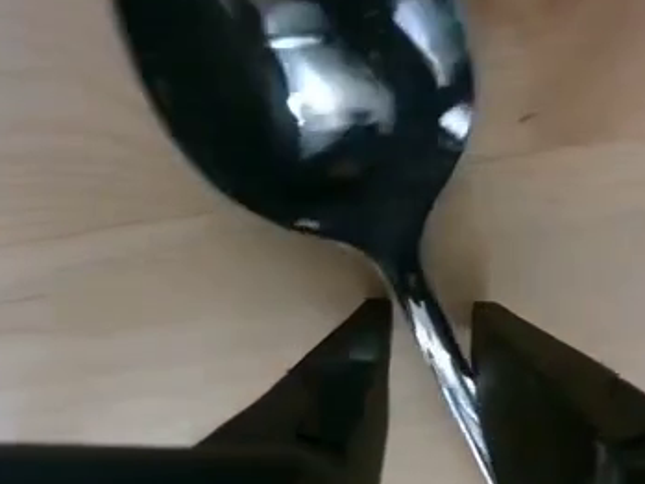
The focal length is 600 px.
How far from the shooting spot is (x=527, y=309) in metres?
0.099

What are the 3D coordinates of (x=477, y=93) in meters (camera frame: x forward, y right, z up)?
(0.083, 0.022, 0.021)

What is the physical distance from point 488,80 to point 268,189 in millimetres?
34

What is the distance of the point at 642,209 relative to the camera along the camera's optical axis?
89 millimetres

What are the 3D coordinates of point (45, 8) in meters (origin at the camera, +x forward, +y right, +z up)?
(0.073, -0.033, 0.028)

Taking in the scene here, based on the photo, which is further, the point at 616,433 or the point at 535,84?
the point at 535,84

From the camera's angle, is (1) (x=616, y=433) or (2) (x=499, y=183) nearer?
(1) (x=616, y=433)

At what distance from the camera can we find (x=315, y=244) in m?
0.091

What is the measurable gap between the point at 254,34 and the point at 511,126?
38 millimetres

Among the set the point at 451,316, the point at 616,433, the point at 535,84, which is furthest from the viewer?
the point at 451,316

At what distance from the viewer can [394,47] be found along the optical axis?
0.077 metres

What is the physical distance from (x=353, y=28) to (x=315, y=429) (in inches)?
1.94

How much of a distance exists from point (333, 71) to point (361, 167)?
14mm

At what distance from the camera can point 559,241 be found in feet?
0.298

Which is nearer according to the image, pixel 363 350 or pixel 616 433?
pixel 616 433

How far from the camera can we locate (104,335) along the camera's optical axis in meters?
0.097

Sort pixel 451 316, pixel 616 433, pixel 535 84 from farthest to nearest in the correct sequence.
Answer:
pixel 451 316 → pixel 535 84 → pixel 616 433

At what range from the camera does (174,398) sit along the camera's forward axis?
0.104m

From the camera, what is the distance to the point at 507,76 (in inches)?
3.20

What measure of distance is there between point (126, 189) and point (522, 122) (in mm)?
56

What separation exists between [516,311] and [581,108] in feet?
0.116

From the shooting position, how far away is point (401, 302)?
0.312ft

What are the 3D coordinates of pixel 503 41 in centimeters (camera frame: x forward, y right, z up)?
(7.9, 2.5, 2.7)
